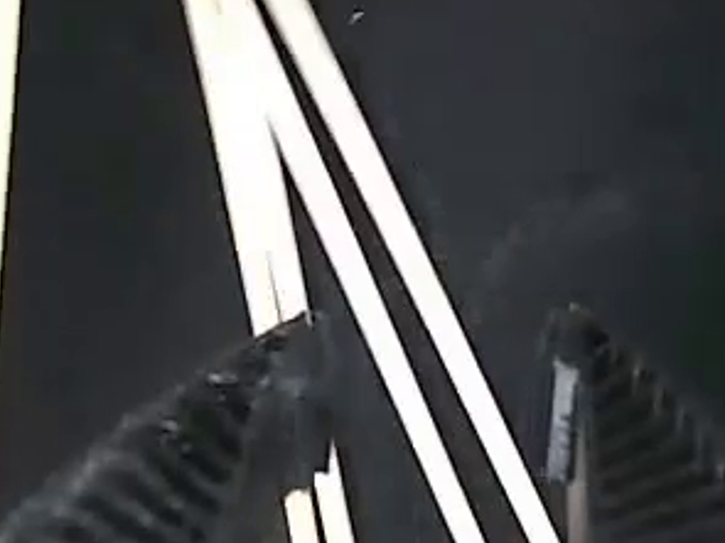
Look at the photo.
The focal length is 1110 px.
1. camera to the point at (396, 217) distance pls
approx. 22.9 cm
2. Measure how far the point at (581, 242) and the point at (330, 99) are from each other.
approx. 6.0 cm
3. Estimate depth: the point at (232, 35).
approx. 21.8 cm
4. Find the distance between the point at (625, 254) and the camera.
approx. 23.0 cm
